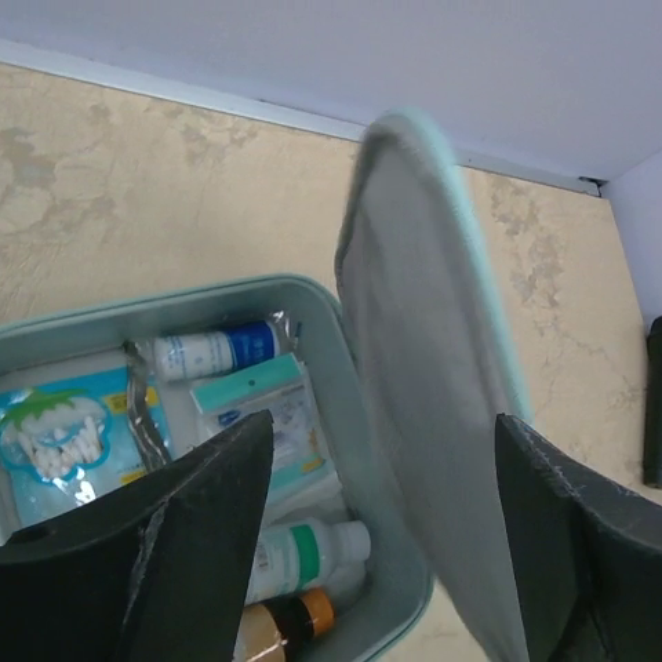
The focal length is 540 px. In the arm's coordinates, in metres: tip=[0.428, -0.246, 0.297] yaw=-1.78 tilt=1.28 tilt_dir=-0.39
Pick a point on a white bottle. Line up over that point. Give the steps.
White bottle: at (297, 555)
Going straight down, the gripper lands at: (178, 501)
Error right in the image ≈ 0.070 m
Error up in the image ≈ -0.033 m
Image right, in the arm's axes = (cos(yaw), sin(yaw)) = (cos(-1.78), sin(-1.78)) = (-0.208, -0.978)
Image up, in the arm's axes = (-sin(yaw), cos(yaw)) = (0.978, -0.208)
Move = error right × image right + error up × image up = 0.070 × (-0.208, -0.978) + (-0.033) × (0.978, -0.208) = (-0.047, -0.062) m
Goal = tip + move = (0.428, -0.246) + (-0.047, -0.062) = (0.381, -0.308) m
Distance to move = √((-0.047)² + (-0.062)²) = 0.078 m
Lined up before the move (within 0.02 m)? 0.078 ≥ 0.02, so no
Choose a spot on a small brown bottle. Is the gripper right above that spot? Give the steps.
Small brown bottle: at (279, 626)
Going straight down, the gripper lands at: (178, 501)
Error right in the image ≈ 0.065 m
Error up in the image ≈ -0.075 m
Image right, in the arm's axes = (cos(yaw), sin(yaw)) = (cos(-1.78), sin(-1.78)) = (-0.208, -0.978)
Image up, in the arm's axes = (-sin(yaw), cos(yaw)) = (0.978, -0.208)
Move = error right × image right + error up × image up = 0.065 × (-0.208, -0.978) + (-0.075) × (0.978, -0.208) = (-0.087, -0.048) m
Goal = tip + move = (0.428, -0.246) + (-0.087, -0.048) = (0.341, -0.294) m
Distance to move = √((-0.087)² + (-0.048)²) = 0.099 m
Lined up (within 0.02 m)? 0.099 ≥ 0.02, so no
